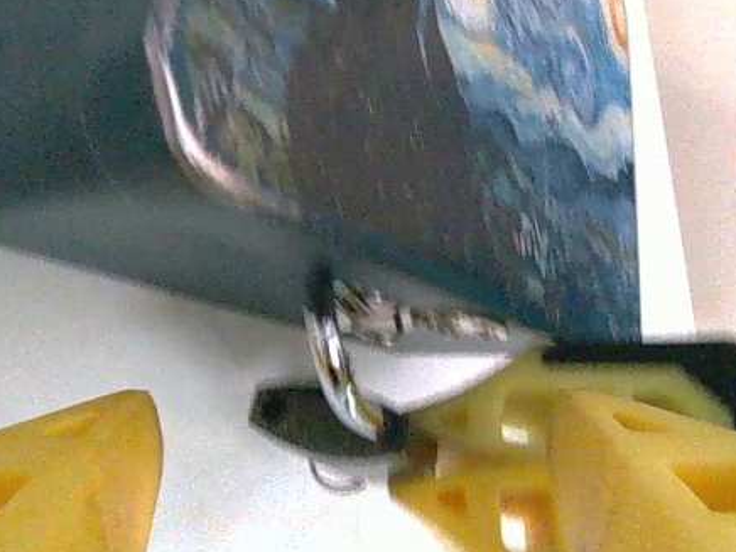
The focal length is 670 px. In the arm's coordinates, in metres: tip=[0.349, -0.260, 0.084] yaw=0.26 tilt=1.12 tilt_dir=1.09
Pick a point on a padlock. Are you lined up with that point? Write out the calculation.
Padlock: at (318, 421)
Going straight down, the gripper lands at: (83, 409)
Offset right in the picture ≈ 0.021 m
Offset up in the picture ≈ -0.002 m
Picture right, in the arm's axes = (cos(yaw), sin(yaw)) = (cos(0.26), sin(0.26)) = (0.966, 0.257)
Picture up, in the arm's axes = (-sin(yaw), cos(yaw)) = (-0.257, 0.966)
Move = offset right × picture right + offset up × picture up = 0.021 × (0.966, 0.257) + (-0.002) × (-0.257, 0.966) = (0.021, 0.003) m
Goal = tip + move = (0.349, -0.260) + (0.021, 0.003) = (0.370, -0.257) m
Length of the move = √(0.021² + 0.003²) = 0.021 m
Lined up (within 0.02 m)? 0.021 ≥ 0.02, so no
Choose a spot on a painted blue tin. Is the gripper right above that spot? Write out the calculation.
Painted blue tin: at (478, 61)
Going straight down, the gripper lands at: (83, 409)
Offset right in the picture ≈ 0.026 m
Offset up in the picture ≈ 0.062 m
Picture right, in the arm's axes = (cos(yaw), sin(yaw)) = (cos(0.26), sin(0.26)) = (0.966, 0.257)
Picture up, in the arm's axes = (-sin(yaw), cos(yaw)) = (-0.257, 0.966)
Move = offset right × picture right + offset up × picture up = 0.026 × (0.966, 0.257) + 0.062 × (-0.257, 0.966) = (0.009, 0.067) m
Goal = tip + move = (0.349, -0.260) + (0.009, 0.067) = (0.358, -0.193) m
Length of the move = √(0.009² + 0.067²) = 0.068 m
Lined up (within 0.02 m)? 0.068 ≥ 0.02, so no
